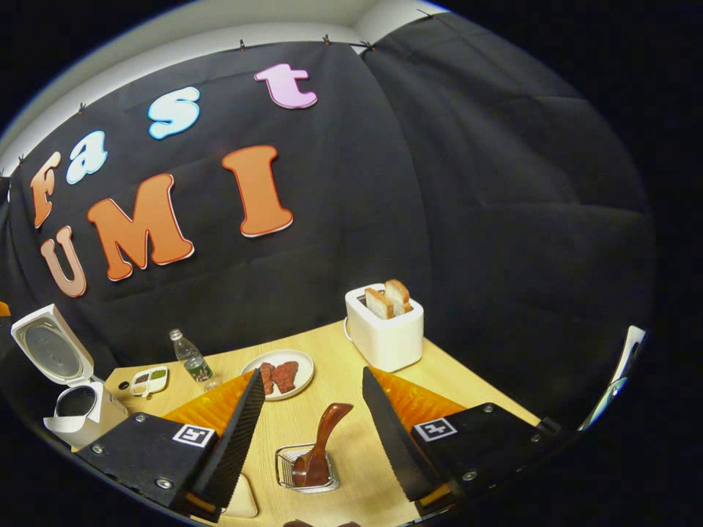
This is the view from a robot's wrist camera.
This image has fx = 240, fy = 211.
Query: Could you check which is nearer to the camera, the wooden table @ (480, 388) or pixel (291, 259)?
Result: The wooden table @ (480, 388)
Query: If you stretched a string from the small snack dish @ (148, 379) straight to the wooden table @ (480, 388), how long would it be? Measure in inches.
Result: 36.5 inches
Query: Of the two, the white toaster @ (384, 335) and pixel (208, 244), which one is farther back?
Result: Pixel (208, 244)
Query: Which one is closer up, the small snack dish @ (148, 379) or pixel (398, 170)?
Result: The small snack dish @ (148, 379)
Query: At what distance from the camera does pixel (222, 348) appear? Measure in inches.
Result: 26.7 inches
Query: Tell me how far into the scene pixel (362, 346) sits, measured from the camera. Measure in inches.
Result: 21.0 inches
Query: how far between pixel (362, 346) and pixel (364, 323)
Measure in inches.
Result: 3.6 inches
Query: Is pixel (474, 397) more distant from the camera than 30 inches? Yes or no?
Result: No
